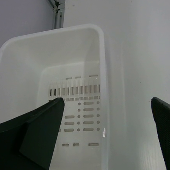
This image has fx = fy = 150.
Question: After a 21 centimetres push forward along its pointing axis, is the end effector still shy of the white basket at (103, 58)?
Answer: no

